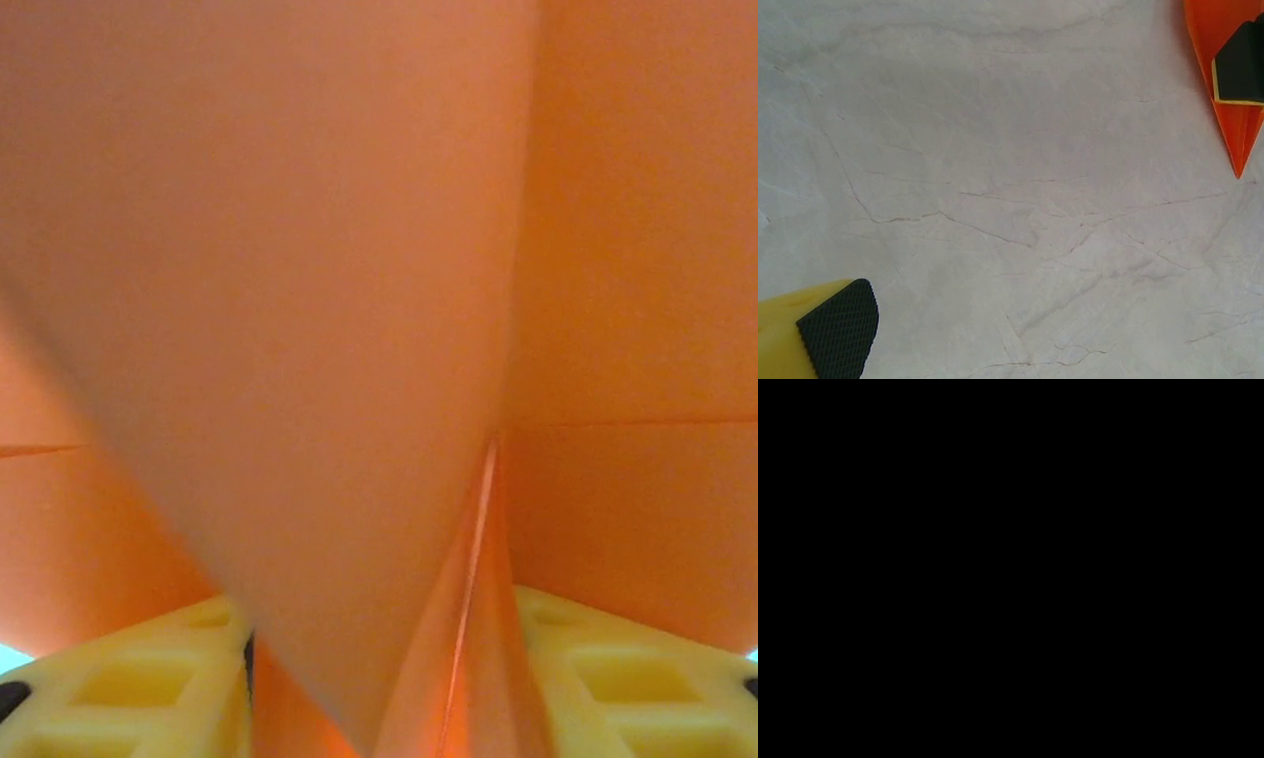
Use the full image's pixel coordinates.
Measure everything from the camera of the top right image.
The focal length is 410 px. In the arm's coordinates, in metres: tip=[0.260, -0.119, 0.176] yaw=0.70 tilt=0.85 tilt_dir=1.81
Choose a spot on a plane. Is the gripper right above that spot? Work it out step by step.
Plane: at (1222, 8)
Going straight down, the gripper lands at: (944, 280)
Offset right in the image ≈ 0.211 m
Offset up in the image ≈ 0.220 m
Image right, in the arm's axes = (cos(yaw), sin(yaw)) = (cos(0.70), sin(0.70)) = (0.765, 0.644)
Image up, in the arm's axes = (-sin(yaw), cos(yaw)) = (-0.644, 0.765)
Move = offset right · image right + offset up · image up = 0.211 · (0.765, 0.644) + 0.220 · (-0.644, 0.765) = (0.020, 0.304) m
Goal = tip + move = (0.260, -0.119) + (0.020, 0.304) = (0.280, 0.185) m
Distance to move = √(0.020² + 0.304²) = 0.305 m
Lined up (within 0.02 m)? 0.305 ≥ 0.02, so no
